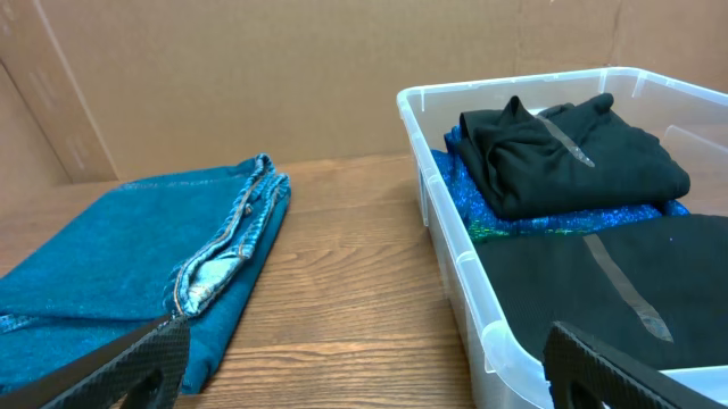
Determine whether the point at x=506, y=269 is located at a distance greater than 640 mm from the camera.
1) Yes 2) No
2
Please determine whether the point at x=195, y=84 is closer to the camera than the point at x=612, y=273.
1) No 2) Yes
1
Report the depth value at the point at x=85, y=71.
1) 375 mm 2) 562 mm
2
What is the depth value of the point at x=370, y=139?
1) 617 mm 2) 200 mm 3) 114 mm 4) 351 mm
1
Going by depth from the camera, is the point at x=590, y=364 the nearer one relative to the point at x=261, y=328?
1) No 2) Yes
2
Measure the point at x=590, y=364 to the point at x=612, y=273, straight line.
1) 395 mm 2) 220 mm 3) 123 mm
2
